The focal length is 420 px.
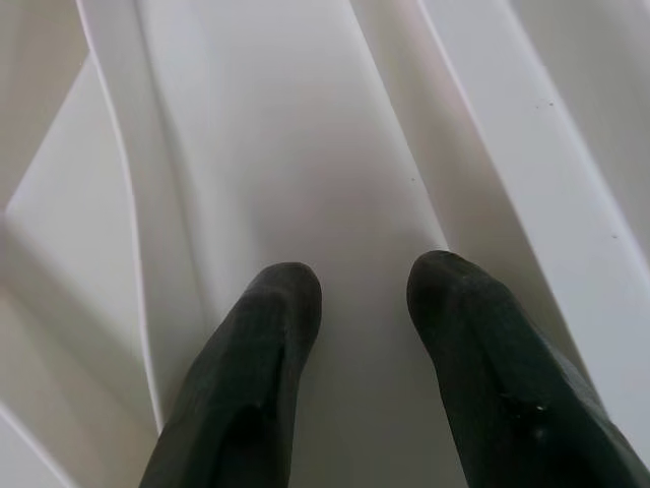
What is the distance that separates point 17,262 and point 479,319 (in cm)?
12.4

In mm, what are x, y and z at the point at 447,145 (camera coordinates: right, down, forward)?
(33, -28, 114)

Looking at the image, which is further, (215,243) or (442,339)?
(215,243)

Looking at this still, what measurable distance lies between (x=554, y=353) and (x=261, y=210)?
0.265ft

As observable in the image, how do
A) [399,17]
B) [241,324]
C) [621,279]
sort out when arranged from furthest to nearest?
[399,17] → [621,279] → [241,324]

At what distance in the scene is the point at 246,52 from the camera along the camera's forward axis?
5.20 inches

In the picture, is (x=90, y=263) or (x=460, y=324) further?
(x=90, y=263)

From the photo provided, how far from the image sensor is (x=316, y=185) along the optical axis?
12.0 centimetres

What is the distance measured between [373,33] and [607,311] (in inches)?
3.94

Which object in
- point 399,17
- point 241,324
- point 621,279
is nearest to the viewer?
point 241,324

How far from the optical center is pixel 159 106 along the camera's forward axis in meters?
0.127

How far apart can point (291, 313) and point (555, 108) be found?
9.1cm

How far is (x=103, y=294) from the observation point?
11.1 centimetres

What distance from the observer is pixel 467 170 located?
0.360 feet

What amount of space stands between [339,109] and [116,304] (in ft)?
0.276

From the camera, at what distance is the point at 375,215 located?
117 mm

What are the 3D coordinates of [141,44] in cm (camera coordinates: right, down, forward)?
(-6.0, -6.4, 13.0)

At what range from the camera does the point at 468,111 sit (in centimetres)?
11.2

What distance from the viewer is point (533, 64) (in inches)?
4.47

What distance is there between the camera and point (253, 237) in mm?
114

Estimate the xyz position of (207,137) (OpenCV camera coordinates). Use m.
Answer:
(-0.037, -0.032, 0.124)

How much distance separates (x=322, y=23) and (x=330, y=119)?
0.106 ft

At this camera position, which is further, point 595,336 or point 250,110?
point 250,110
